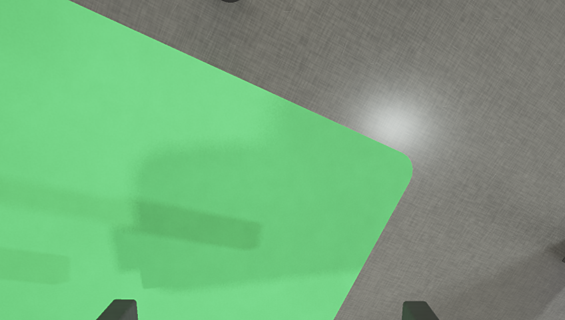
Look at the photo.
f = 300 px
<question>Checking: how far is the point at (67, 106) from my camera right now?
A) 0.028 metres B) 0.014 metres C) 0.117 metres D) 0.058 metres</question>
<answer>C</answer>
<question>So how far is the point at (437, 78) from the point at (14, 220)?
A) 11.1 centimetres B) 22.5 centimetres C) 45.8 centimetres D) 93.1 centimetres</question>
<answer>D</answer>
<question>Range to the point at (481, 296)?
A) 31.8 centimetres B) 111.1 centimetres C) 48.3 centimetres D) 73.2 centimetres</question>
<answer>B</answer>
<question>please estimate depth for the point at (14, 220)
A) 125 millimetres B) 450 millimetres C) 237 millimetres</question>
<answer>A</answer>
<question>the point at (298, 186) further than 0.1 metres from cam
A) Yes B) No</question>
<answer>A</answer>
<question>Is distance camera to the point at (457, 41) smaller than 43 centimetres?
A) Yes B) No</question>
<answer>B</answer>
